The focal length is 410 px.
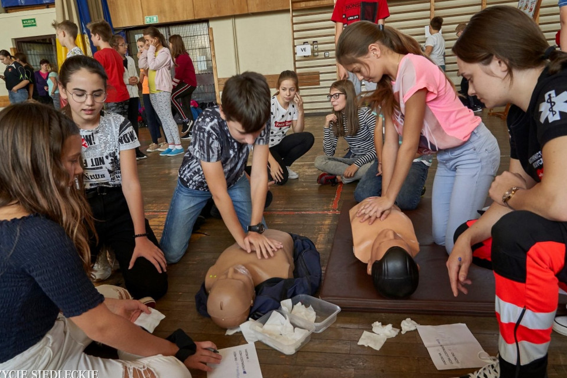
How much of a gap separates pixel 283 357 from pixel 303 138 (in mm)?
2536

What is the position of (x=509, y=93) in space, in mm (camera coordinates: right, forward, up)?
(654, 1186, 276)

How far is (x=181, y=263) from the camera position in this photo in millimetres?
2287

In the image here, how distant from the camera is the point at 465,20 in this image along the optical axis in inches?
292

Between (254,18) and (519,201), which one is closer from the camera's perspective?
(519,201)

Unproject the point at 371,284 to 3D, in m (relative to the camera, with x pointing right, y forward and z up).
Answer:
(0.38, 1.76, -0.41)

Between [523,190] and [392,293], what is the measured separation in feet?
2.14

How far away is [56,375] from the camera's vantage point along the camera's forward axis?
3.50 ft

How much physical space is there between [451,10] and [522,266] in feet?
25.3

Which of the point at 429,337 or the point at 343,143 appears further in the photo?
the point at 343,143

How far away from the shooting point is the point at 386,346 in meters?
1.46

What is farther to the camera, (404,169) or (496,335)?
(404,169)

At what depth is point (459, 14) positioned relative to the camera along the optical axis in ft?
24.3

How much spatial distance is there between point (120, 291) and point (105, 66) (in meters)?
3.42

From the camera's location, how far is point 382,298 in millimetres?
1656

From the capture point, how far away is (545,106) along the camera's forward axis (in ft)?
3.33

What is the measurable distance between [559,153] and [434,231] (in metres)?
1.25

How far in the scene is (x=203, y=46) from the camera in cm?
879

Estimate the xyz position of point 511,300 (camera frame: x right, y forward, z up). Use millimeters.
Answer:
(575, 1029, -280)

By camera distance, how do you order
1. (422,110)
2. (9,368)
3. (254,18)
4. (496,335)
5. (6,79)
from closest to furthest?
(9,368) → (496,335) → (422,110) → (6,79) → (254,18)

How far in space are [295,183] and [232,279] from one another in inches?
83.1

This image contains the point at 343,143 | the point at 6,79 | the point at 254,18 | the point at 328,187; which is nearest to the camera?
the point at 328,187

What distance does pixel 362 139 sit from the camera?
138 inches
